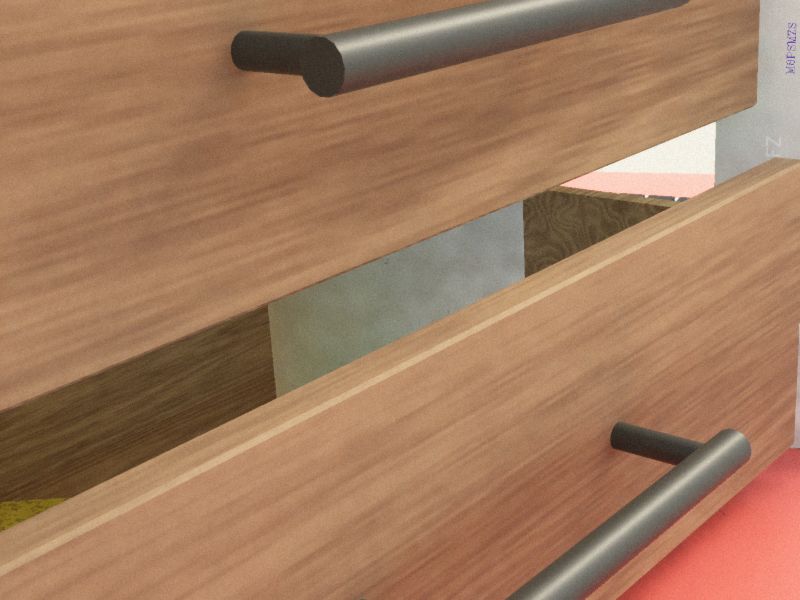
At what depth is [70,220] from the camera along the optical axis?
0.230 m

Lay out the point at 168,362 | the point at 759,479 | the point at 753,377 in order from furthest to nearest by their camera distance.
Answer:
the point at 168,362 → the point at 759,479 → the point at 753,377

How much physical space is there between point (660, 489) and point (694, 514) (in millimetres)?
99

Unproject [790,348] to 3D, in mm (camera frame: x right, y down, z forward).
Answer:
(136, 17, 451)

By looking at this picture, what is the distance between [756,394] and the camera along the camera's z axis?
1.425 ft

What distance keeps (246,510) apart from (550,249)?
27.2 centimetres

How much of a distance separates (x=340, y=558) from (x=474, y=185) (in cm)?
10.1

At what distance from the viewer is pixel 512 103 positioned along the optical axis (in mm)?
329

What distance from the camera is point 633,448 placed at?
0.356 meters

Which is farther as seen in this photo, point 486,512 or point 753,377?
point 753,377

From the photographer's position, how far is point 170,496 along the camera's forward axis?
9.24 inches

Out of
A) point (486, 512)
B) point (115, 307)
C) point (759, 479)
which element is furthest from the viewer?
point (759, 479)

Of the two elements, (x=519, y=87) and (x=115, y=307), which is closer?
(x=115, y=307)

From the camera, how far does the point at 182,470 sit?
0.784ft

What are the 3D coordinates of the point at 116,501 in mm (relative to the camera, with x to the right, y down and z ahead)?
(-50, 36, 229)

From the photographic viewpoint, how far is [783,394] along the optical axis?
45.3 centimetres

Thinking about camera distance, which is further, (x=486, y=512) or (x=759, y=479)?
(x=759, y=479)

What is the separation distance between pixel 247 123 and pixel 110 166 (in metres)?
0.035

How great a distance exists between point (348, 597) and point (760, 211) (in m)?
0.204

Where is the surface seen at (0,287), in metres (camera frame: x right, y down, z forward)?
(-0.068, -0.002, 0.221)

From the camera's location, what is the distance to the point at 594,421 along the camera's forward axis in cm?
35.1

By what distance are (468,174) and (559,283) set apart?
3.6 centimetres

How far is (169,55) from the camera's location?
24.1 cm
